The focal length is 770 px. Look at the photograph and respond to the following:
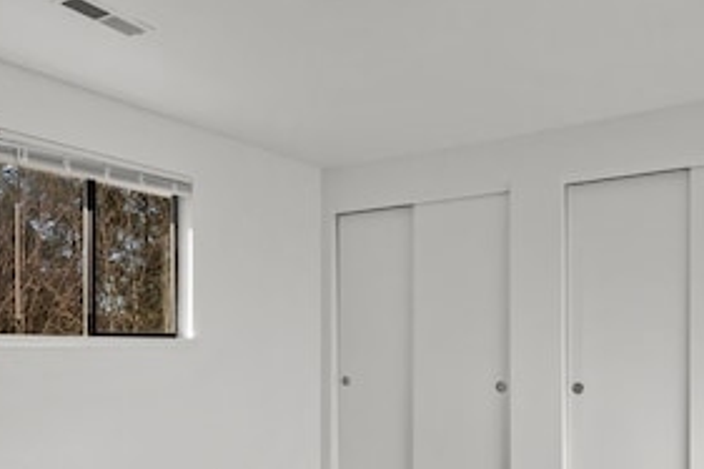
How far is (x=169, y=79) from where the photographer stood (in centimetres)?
370

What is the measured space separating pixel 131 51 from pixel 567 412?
10.1 ft

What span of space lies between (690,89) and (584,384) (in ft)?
5.34

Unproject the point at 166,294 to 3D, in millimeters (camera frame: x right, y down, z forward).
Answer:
(-1059, 340, 4282)

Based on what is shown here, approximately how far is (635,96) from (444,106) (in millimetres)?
933

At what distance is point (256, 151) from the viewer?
16.3 ft

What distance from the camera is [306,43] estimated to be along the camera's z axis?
3.38 meters

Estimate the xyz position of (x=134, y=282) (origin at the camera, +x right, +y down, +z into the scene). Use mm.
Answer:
(-1191, 256, 4088)

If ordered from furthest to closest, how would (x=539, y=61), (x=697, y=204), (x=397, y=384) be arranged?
(x=397, y=384), (x=697, y=204), (x=539, y=61)

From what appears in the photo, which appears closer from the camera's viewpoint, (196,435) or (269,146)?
(196,435)

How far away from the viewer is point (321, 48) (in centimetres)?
344

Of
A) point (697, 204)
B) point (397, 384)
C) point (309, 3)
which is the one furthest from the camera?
point (397, 384)

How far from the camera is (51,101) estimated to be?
142 inches

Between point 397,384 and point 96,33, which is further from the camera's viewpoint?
point 397,384

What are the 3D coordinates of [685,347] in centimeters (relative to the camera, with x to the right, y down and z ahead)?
(173, 62, 434)

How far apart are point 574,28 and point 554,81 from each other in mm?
621

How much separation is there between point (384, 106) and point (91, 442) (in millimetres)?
2298

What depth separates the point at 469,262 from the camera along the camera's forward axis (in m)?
5.01

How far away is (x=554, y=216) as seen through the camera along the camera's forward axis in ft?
15.4

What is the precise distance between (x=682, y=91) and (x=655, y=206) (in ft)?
2.03

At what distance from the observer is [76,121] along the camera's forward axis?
3.72 m

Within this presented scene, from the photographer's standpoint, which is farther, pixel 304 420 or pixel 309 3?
pixel 304 420

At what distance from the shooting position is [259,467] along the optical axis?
4.67m
